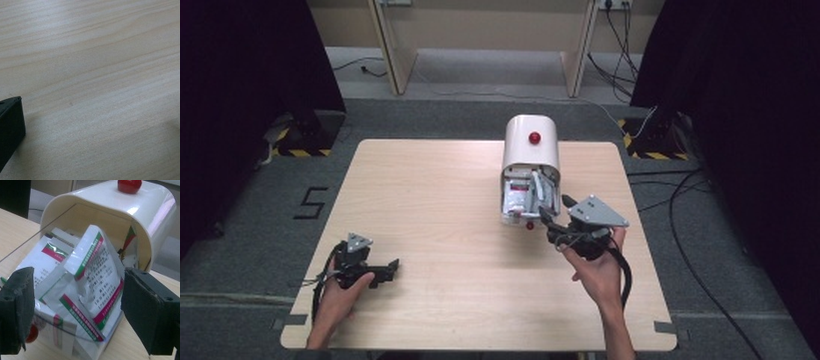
depth of the white packet at (x=95, y=281) (inches): 6.4
camera-to-surface at (x=132, y=237) distance (inches): 9.0
nearer to lens (the surface at (x=170, y=242) / the surface at (x=129, y=332)): surface at (x=129, y=332)
closest between the surface at (x=55, y=327) and the surface at (x=179, y=326): surface at (x=179, y=326)
